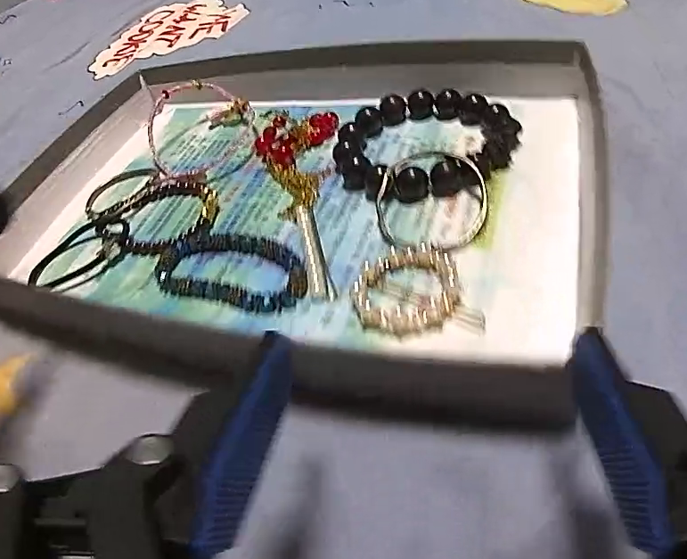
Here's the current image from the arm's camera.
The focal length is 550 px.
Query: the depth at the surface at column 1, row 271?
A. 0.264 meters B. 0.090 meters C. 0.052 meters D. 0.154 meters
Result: A
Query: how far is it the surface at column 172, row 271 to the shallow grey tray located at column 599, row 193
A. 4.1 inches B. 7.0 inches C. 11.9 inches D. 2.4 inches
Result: B
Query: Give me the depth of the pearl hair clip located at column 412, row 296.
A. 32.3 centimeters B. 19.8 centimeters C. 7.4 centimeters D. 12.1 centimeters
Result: B
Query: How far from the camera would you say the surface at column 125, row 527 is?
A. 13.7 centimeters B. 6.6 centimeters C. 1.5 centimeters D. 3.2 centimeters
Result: B
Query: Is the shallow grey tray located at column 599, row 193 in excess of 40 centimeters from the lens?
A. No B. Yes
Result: A
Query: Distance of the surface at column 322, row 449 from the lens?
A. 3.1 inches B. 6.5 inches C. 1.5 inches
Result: B
